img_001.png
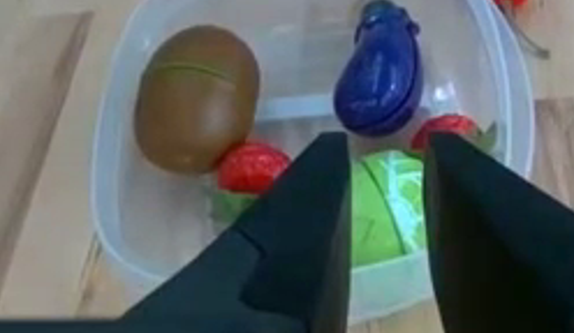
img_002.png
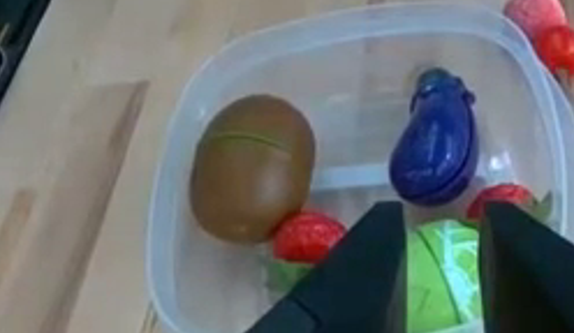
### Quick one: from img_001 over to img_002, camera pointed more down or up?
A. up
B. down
A.

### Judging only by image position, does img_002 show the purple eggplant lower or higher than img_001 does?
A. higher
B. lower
B.

